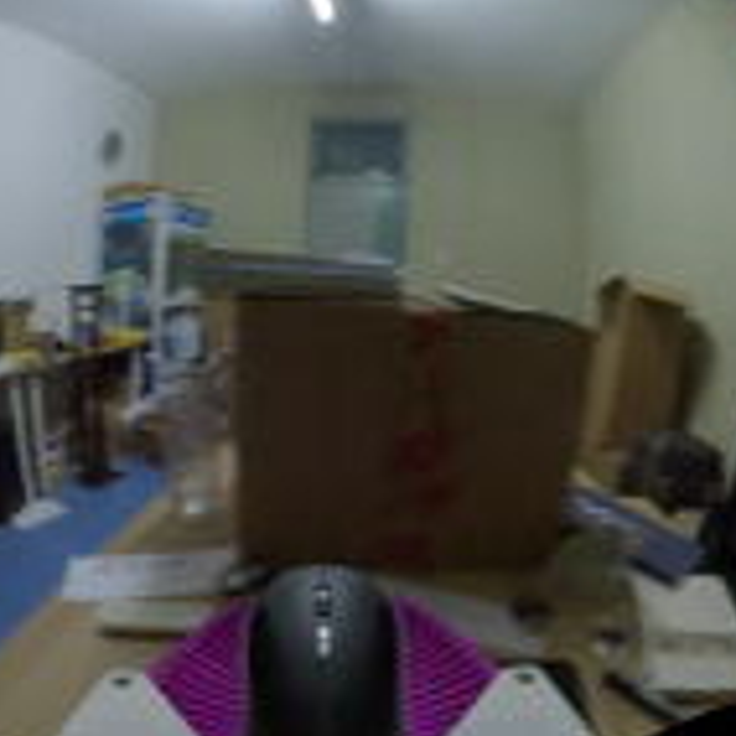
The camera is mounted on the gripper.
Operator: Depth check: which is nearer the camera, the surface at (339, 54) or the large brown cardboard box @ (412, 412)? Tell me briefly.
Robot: The large brown cardboard box @ (412, 412).
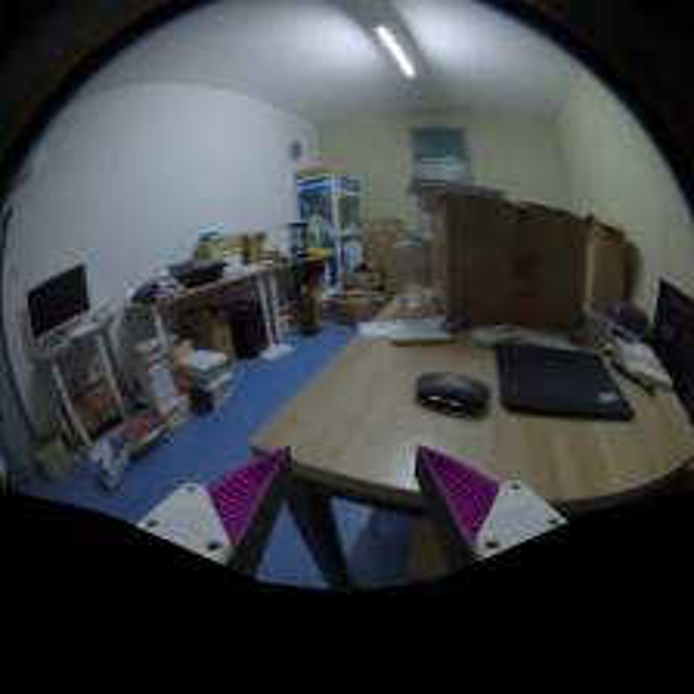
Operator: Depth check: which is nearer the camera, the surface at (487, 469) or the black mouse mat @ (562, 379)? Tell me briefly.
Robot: The surface at (487, 469).
